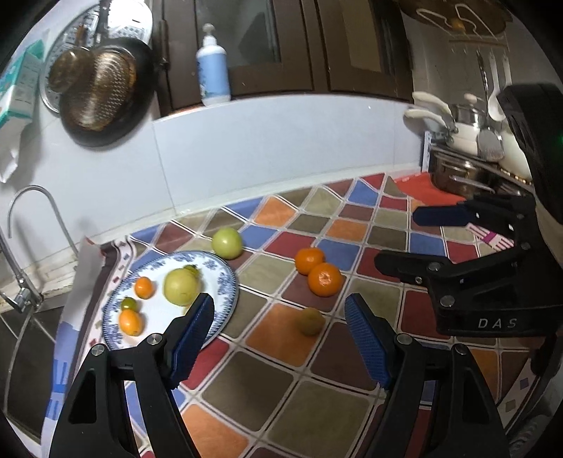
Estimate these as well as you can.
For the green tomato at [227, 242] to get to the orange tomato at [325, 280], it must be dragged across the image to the right.
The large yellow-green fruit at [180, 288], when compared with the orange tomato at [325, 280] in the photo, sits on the left.
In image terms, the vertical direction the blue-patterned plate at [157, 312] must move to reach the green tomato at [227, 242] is up.
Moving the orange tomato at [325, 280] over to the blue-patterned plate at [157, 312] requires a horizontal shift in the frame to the left.
